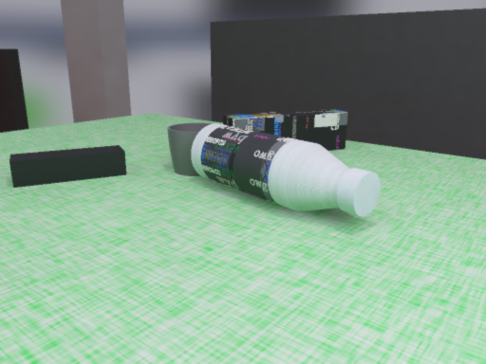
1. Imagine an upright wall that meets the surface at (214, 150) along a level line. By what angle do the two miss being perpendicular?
67 degrees.
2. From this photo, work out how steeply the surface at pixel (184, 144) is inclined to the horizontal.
85 degrees.
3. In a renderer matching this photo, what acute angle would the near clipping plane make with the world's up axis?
17 degrees.
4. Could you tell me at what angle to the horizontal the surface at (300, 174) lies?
69 degrees.
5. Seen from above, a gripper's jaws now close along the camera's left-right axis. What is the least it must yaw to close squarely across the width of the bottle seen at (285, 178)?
41 degrees.
